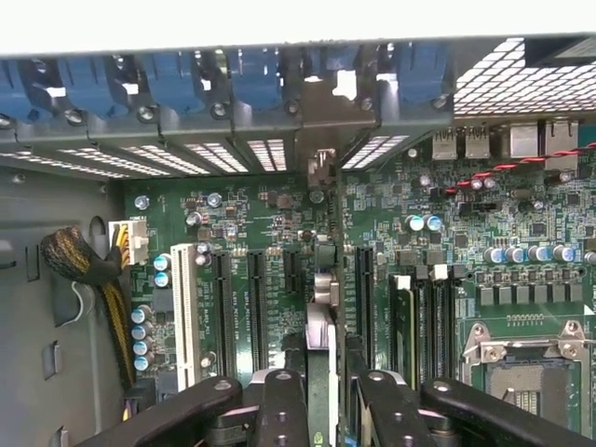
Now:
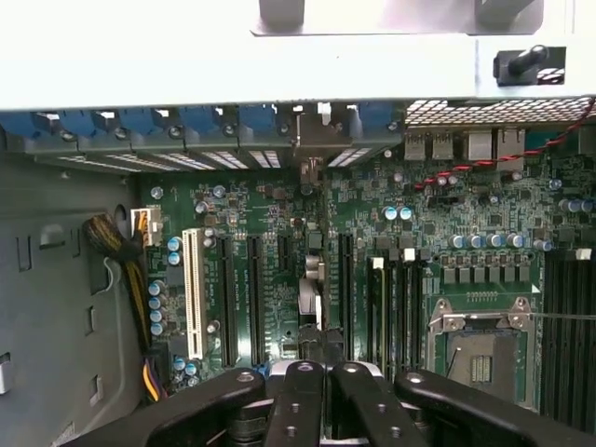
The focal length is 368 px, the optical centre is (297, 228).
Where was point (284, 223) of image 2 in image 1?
[291, 237]
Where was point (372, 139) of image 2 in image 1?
[410, 120]
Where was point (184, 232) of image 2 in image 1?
[173, 248]
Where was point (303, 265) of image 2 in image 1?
[312, 286]
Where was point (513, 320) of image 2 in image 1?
[564, 349]
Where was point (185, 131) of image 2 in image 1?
[160, 113]
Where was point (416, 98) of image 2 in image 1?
[506, 34]
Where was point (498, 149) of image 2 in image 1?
[546, 144]
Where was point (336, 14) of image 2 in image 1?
out of view
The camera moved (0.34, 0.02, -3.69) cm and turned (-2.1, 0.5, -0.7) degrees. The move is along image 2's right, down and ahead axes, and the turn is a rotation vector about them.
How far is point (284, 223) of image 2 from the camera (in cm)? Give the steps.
Match in image 1: (291, 237)
Lens distortion: small
With the camera's turn undone = (291, 237) rotated by (2.1, -0.5, 0.7) degrees = (288, 223)
Disparity in x = 288 - 284 = 4 px, too small to triangulate
Estimated depth ~ 24.9 cm
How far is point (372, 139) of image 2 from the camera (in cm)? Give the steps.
Match in image 1: (410, 120)
Lens distortion: small
With the camera's turn undone = (410, 120) rotated by (2.1, -0.5, 0.7) degrees = (409, 107)
Disparity in x = 409 - 372 = 37 px
Pixels from centre = 409 - 297 = 112 px
Depth = (focal length * move right - pixels from centre * move ahead) / disparity = (368 * 0.34 - 112 * (-3.69)) / 37 = (125.12 - (-413.28)) / 37 = 538.4 / 37 = 14.6 cm
